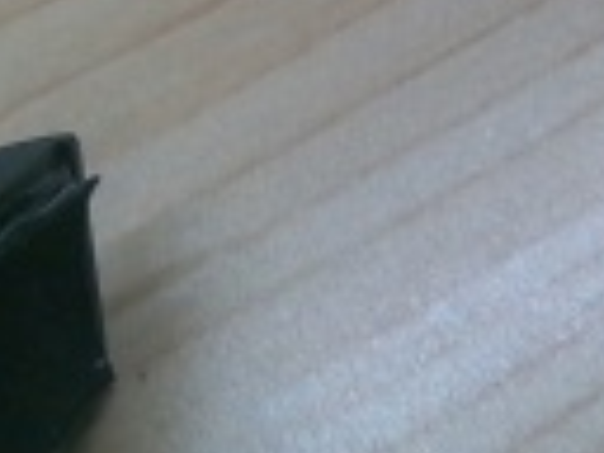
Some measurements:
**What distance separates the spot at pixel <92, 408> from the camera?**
106 millimetres

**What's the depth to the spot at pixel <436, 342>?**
103 millimetres

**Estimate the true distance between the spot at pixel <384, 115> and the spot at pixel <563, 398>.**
36 millimetres

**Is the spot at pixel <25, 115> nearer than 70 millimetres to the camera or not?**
nope

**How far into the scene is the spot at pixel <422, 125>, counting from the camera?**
111 millimetres

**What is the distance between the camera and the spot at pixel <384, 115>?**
112 millimetres

